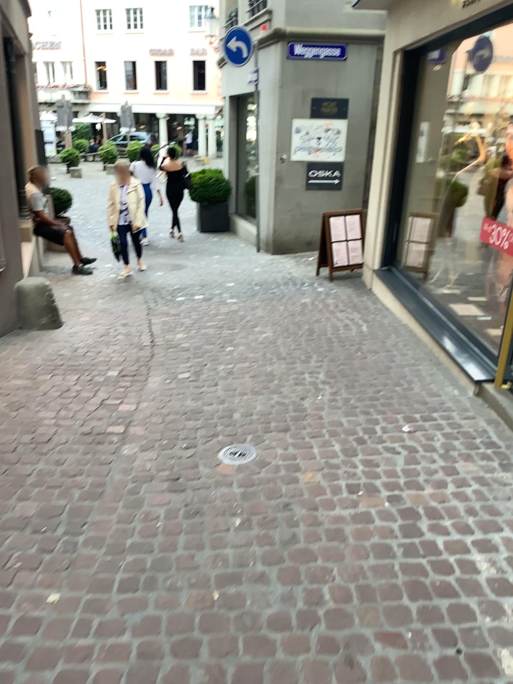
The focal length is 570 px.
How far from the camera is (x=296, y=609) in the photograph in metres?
1.96

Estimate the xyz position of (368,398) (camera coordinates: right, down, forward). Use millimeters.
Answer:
(738, 414, 3688)

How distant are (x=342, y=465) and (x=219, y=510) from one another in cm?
72

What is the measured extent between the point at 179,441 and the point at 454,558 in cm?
157

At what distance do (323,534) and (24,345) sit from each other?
3.29 meters

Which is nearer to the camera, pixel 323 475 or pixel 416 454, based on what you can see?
pixel 323 475

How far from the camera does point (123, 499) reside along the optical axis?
2.62m

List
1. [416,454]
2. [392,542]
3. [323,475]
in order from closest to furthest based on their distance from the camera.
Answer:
[392,542], [323,475], [416,454]

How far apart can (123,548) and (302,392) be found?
1790mm

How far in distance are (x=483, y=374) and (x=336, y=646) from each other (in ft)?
7.75

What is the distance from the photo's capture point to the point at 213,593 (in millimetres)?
2031

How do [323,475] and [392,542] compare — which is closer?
[392,542]

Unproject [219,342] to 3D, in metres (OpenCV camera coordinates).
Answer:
(-0.31, 0.06, 4.84)

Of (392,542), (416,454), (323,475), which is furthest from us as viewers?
(416,454)

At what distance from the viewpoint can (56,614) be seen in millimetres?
1936

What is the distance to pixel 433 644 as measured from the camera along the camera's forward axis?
182cm

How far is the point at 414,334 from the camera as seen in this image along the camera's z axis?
4.93m

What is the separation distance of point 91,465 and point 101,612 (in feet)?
3.44

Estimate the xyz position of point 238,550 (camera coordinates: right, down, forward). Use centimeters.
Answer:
(-7, 86, 226)

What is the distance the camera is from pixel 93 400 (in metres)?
3.66

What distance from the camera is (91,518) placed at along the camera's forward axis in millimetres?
2467

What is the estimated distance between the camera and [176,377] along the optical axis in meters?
4.09
